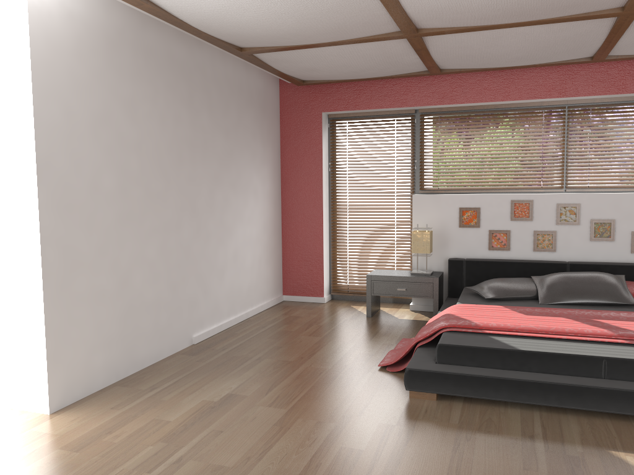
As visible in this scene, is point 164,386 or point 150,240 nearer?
point 164,386

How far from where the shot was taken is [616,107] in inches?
205

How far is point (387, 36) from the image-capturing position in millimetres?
3990

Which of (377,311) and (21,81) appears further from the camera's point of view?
(377,311)

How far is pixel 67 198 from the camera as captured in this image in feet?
10.5

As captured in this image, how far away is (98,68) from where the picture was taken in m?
3.43

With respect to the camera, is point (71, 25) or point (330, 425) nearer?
point (330, 425)

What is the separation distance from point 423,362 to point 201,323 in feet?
6.78

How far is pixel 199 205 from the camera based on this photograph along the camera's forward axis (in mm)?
4580

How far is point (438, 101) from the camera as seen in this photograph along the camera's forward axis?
5.55 meters

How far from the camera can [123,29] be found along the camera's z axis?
12.0 feet

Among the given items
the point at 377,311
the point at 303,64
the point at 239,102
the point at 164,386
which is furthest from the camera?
the point at 377,311

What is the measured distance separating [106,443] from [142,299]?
51.3 inches

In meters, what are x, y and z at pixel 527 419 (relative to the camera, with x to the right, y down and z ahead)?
(1.14, 0.99, 2.98)

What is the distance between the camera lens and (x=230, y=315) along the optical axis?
16.8ft

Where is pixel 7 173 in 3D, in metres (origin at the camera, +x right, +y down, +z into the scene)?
(-1.73, -0.36, 3.07)

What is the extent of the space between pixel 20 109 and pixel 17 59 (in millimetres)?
267

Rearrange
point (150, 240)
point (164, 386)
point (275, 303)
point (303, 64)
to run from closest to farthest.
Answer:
point (164, 386) → point (150, 240) → point (303, 64) → point (275, 303)

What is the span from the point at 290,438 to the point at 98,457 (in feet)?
3.02

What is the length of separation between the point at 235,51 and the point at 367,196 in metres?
2.31

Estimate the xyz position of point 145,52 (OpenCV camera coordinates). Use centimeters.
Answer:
(-121, -131, 387)

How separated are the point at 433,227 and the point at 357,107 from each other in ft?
4.94

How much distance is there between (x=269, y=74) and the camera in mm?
5839
